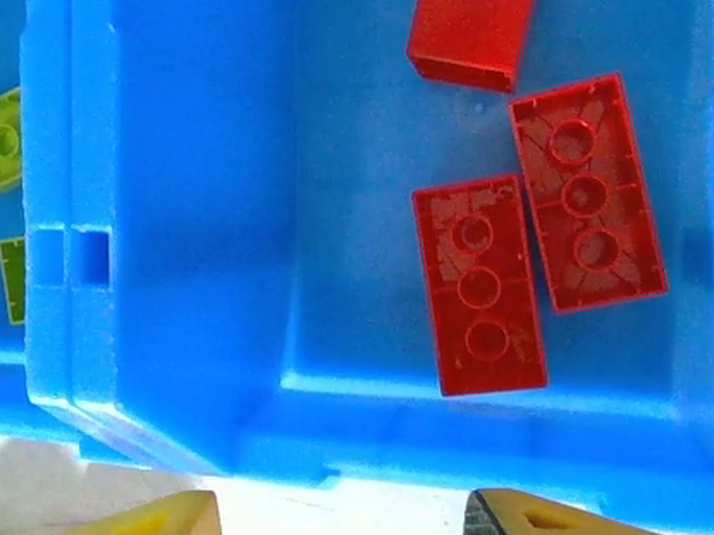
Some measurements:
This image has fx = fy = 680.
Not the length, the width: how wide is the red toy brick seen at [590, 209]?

Around 1.3in

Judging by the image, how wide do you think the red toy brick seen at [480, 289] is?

Around 1.2in

